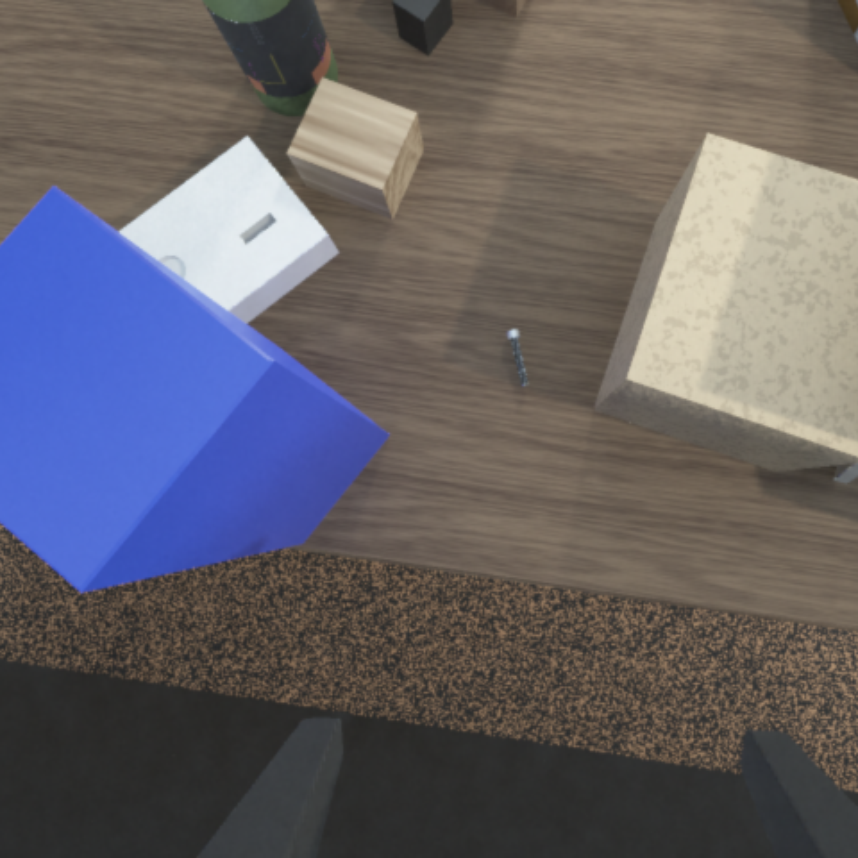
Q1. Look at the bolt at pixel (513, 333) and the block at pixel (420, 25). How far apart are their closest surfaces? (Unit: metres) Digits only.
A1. 0.153

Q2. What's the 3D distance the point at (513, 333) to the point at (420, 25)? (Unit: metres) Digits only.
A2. 0.158

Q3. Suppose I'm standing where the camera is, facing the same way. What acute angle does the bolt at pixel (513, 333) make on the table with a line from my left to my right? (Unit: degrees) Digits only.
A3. 78

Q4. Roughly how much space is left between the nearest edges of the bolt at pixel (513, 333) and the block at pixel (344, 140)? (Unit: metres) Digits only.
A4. 0.082

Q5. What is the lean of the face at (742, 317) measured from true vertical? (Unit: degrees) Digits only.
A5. 90

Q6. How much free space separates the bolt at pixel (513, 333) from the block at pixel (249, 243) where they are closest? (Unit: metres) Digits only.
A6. 0.094

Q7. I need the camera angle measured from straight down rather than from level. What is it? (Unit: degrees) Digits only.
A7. 9

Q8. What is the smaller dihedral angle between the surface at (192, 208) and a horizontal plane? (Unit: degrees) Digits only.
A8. 0

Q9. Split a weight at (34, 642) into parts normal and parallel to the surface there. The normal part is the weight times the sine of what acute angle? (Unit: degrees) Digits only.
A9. 90

